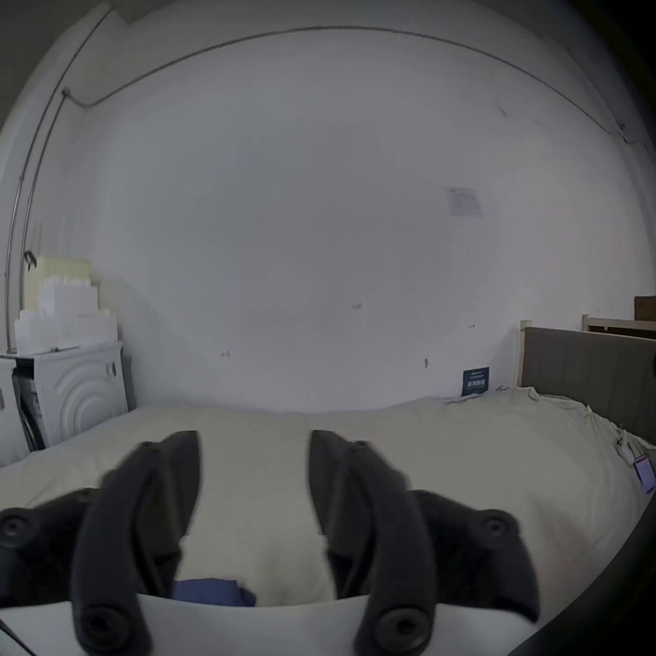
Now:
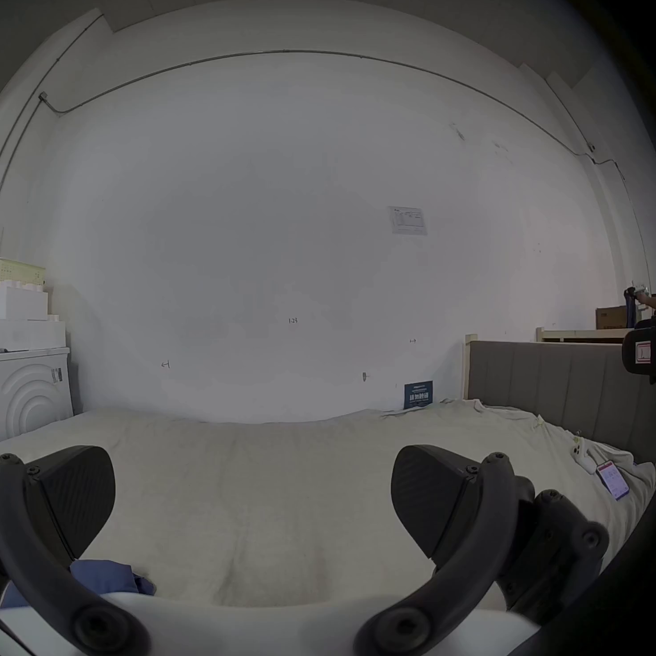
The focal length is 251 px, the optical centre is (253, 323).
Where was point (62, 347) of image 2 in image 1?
[114, 341]
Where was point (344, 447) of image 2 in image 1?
[414, 436]
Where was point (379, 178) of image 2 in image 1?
[431, 159]
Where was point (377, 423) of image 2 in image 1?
[440, 410]
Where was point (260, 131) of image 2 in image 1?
[306, 111]
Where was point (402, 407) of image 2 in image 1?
[460, 393]
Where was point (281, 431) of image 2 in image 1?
[349, 420]
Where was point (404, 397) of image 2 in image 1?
[463, 384]
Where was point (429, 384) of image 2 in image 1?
[485, 371]
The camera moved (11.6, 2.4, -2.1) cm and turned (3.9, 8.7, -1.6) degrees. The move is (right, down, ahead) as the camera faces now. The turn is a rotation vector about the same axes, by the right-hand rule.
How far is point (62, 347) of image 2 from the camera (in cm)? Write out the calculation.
Match in image 1: (114, 341)
Lens distortion: too large to triangulate
Depth: about 116.9 cm
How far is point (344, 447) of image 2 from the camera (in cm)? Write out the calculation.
Match in image 1: (414, 436)
Lens distortion: too large to triangulate
Depth: about 73.8 cm
